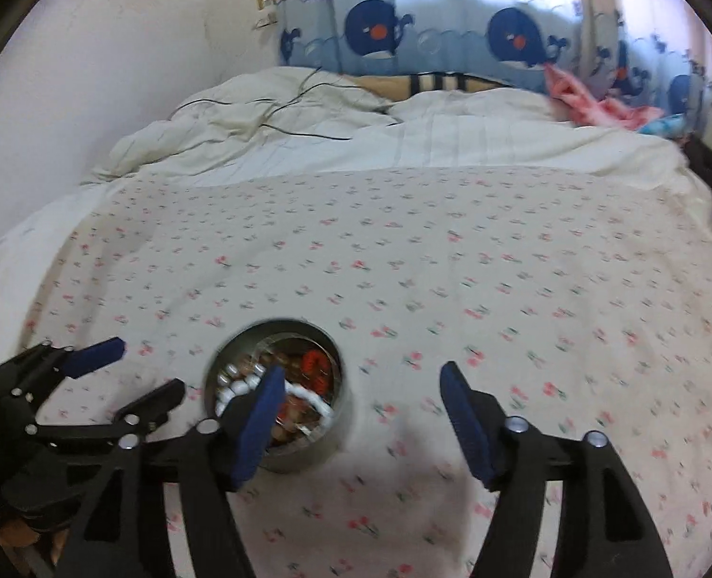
Of the spot at pixel (553, 251) and the spot at pixel (436, 78), which one is farther from the camera?

The spot at pixel (436, 78).

Of the spot at pixel (248, 298) and the spot at pixel (586, 402), which one is farther from the camera?

The spot at pixel (248, 298).

Of the spot at pixel (360, 188) and the spot at pixel (372, 335), which one is farther from the camera?

The spot at pixel (360, 188).

Now find how far the spot at pixel (372, 335) is from the spot at pixel (586, 402).

176 millimeters.

